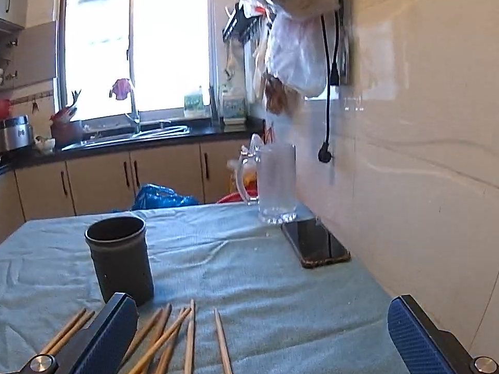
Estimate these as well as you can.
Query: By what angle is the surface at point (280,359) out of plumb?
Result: 90 deg
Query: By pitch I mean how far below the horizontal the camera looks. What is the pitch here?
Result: 15 deg
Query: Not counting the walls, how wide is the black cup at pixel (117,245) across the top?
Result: 7 centimeters
